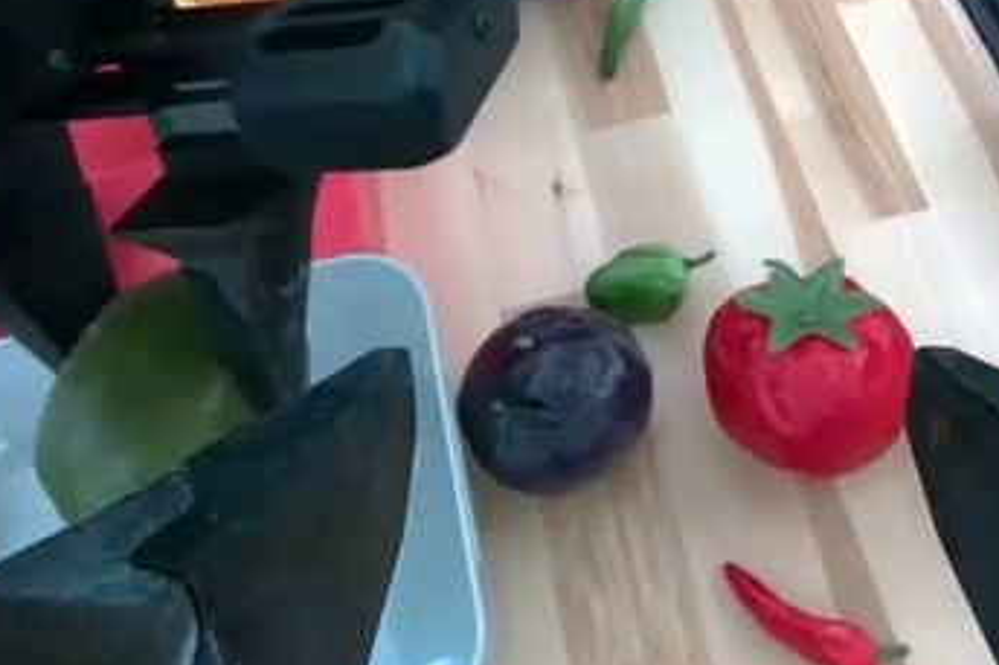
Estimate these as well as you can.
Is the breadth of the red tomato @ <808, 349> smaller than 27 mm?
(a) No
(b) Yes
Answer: a
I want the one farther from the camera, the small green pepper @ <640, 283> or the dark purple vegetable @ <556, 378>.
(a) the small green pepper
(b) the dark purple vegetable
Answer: a
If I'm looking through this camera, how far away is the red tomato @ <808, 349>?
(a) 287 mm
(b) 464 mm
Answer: a
